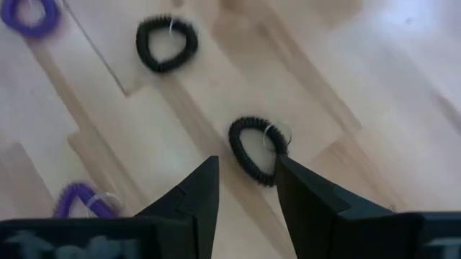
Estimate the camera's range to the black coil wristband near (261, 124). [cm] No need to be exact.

roughly 19 centimetres

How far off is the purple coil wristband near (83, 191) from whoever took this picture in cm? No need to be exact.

roughly 18 centimetres

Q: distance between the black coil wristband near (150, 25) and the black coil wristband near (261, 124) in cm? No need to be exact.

roughly 12 centimetres

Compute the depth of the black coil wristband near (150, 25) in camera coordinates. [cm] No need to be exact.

roughly 20 centimetres

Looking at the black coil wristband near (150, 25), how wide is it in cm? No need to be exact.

roughly 5 centimetres

